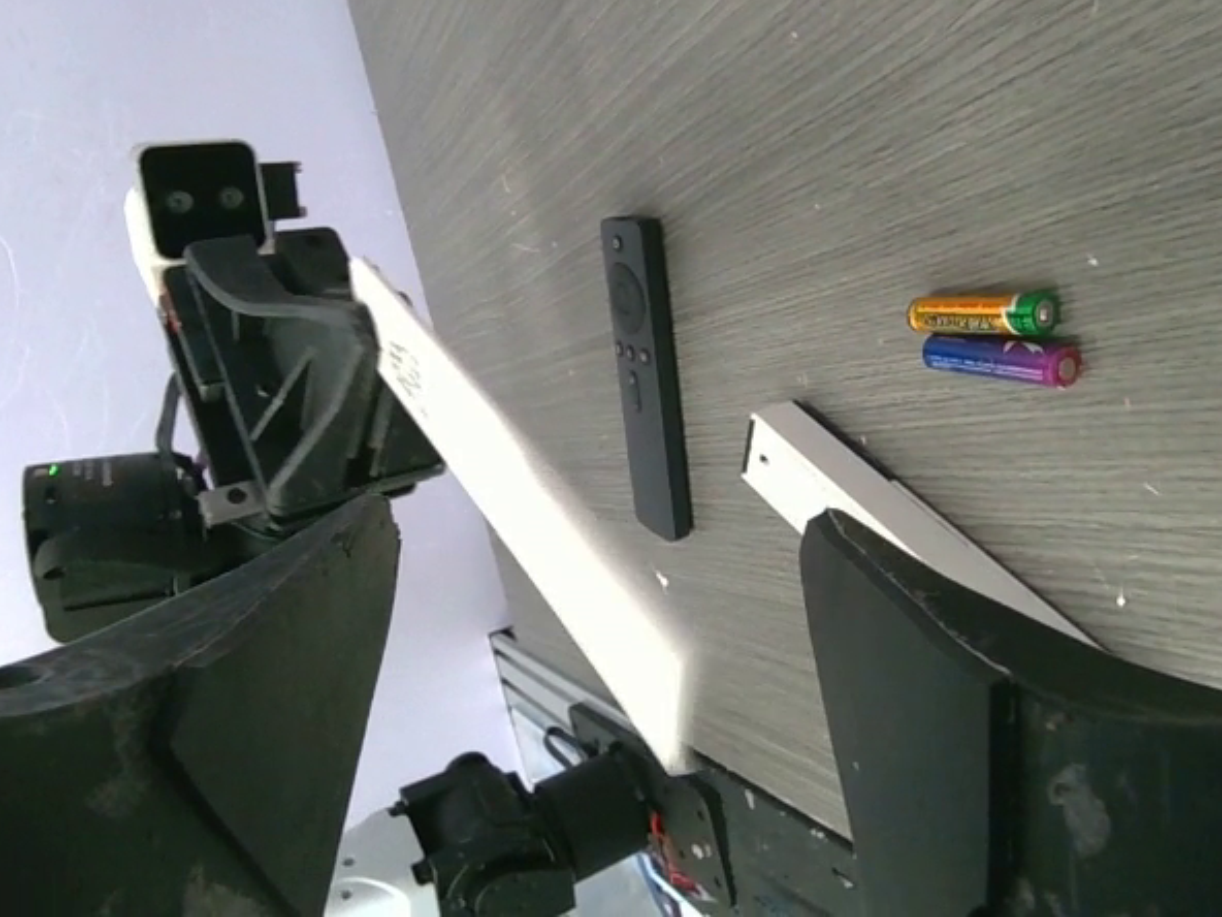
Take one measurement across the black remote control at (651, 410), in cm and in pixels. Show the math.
Real span ≈ 15.1 cm
Edge pixels: (629, 217), (667, 539)
Span in pixels = √((667 - 629)² + (539 - 217)²) = 324 px
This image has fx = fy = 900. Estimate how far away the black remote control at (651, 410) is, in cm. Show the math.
Distance from the camera = focal length × real span / span in pixels = 900 × 15.1 / 324 = 41.9 cm
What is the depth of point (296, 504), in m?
0.275
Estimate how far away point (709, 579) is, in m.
0.423
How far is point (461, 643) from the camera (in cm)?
84.2
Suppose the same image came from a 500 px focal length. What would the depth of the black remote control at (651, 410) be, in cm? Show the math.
Distance from the camera = focal length × real span / span in pixels = 500 × 15.1 / 324 = 23.3 cm
